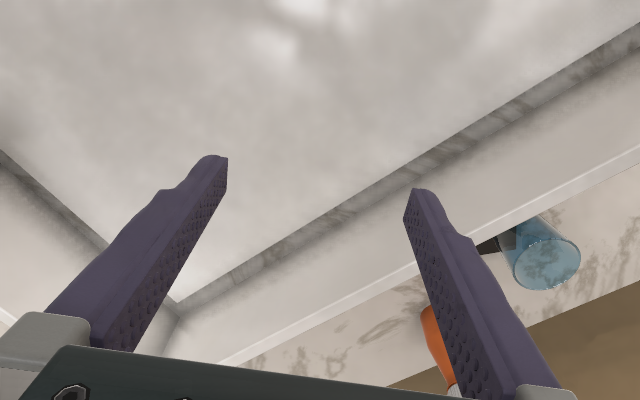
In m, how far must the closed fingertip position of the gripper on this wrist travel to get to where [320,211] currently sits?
0.258

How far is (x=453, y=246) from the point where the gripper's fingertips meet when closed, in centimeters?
6.6

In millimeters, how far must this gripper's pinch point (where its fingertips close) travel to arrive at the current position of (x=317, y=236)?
290

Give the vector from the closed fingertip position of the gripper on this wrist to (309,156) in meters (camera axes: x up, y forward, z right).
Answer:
(0.041, 0.227, -0.010)

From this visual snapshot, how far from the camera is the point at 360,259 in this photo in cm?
35.9

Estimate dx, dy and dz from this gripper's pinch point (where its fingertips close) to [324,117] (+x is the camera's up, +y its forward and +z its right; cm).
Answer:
(7.8, 20.7, 0.5)

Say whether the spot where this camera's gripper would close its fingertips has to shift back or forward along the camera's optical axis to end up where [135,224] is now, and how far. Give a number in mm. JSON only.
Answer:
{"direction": "back", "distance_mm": 62}

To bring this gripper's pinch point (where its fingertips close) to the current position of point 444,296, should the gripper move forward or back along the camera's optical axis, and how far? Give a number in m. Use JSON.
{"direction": "back", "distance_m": 0.056}

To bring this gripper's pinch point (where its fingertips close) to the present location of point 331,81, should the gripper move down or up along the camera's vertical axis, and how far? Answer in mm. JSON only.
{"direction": "up", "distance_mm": 108}

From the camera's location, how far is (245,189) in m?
0.415

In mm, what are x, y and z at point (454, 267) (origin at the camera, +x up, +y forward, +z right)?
(-21, 115, 41)

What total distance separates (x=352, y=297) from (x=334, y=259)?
6.6cm

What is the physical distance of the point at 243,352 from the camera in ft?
1.197

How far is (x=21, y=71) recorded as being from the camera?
36.3cm

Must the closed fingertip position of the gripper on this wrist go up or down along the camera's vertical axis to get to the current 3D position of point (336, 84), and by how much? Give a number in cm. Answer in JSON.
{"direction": "up", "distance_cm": 10.6}

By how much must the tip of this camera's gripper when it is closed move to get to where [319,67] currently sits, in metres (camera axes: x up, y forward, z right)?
(0.120, 0.185, 0.000)

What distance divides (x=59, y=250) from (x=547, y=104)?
1.779ft

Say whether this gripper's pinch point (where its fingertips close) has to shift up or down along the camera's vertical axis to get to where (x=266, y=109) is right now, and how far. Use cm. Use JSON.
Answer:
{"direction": "up", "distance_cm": 8.5}

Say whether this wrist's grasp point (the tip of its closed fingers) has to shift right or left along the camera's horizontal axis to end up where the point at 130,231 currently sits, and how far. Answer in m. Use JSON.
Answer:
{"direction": "left", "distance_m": 0.051}

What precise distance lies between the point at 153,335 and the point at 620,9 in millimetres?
594
